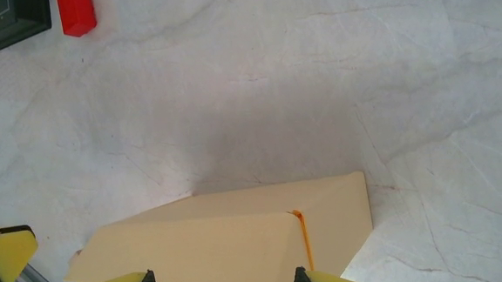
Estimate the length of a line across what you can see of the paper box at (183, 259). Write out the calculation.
Real size ≈ 19.2 cm
Opposite edges: (66, 277), (369, 232)
Size in pixels = √((369 − 66)² + (277 − 232)²) = 306 px
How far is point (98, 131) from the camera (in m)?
0.392
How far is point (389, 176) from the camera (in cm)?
21.7
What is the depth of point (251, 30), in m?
0.263
